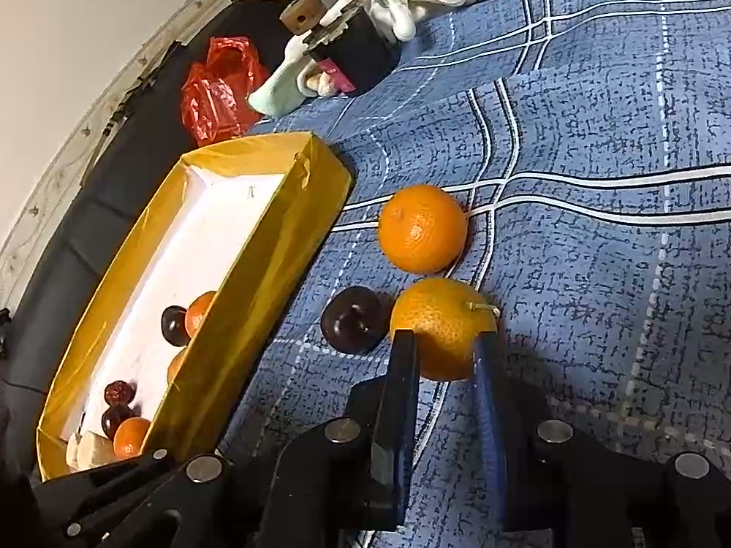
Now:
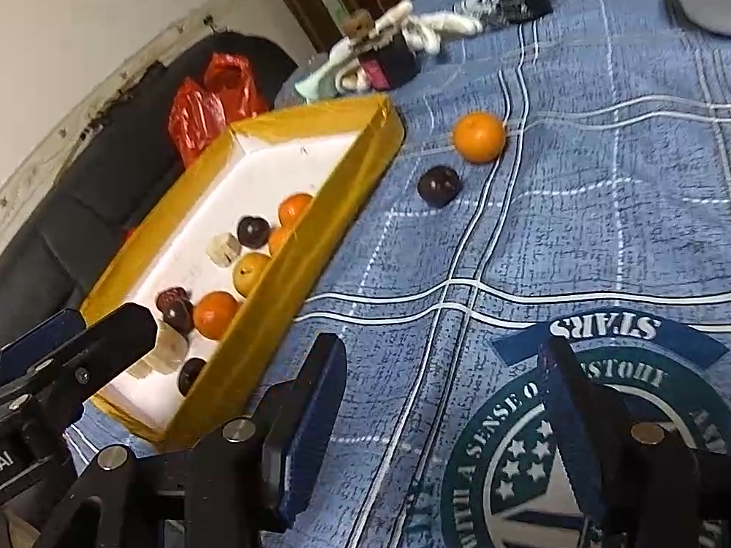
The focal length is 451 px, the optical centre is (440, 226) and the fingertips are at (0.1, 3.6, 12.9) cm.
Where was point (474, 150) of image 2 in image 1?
[407, 257]
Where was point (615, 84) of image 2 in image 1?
[669, 127]
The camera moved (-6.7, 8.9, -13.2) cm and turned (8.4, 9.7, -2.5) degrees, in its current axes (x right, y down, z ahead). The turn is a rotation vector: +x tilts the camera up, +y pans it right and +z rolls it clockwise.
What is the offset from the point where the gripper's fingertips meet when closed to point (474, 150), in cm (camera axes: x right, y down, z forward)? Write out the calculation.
Match in image 1: (407, 257)
Lens distortion: small
Corrected for the turn = (407, 257) rotated by (-8.4, -9.7, 2.5) degrees = (324, 323)
Parallax in y = 323 - 150 = 173 px
Pixels from centre = 323 - 226 = 97 px
Depth = (focal length * move down - pixels from centre * move ahead) / parallax = (451 * 8.9 - 97 * (-13.2)) / 173 = (4013.9 - (-1280.4)) / 173 = 5294.3 / 173 = 30.6 cm
Right of the camera = (x - centre x) * depth / focal length = (474 - 440) * 30.6 / 451 = 2.3 cm
Down from the camera = (y - centre y) * depth / focal length = (150 - 226) * 30.6 / 451 = -5.2 cm
Offset = (right, down, depth) - fingertips = (2.3, -5.2, 30.6) - (0.1, 3.6, 12.9) = (2.2, -8.8, 17.7) cm
Between the fingers? no
